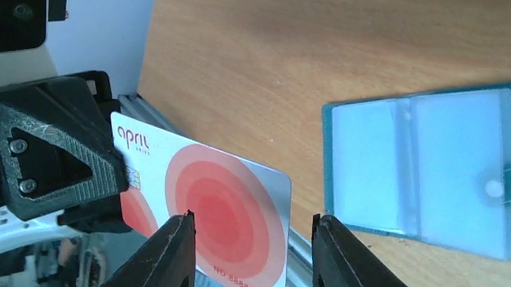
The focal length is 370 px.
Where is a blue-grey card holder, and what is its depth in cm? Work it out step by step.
Pixel: (445, 168)
Edge pixels: (434, 91), (438, 245)
Size in the image = √((438 - 434)² + (245 - 91)²) = 154 px
Physical size ≈ 9.7 cm
Depth = focal length × physical size / size in the image = 370 × 9.7 / 154 = 23.3 cm
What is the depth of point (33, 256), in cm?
121.2
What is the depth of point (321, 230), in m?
0.086
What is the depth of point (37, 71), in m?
0.197
